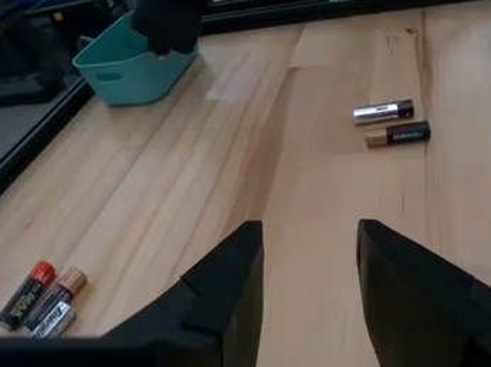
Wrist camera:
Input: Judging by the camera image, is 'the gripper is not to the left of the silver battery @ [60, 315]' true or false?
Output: true
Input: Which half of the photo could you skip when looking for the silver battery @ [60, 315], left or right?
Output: right
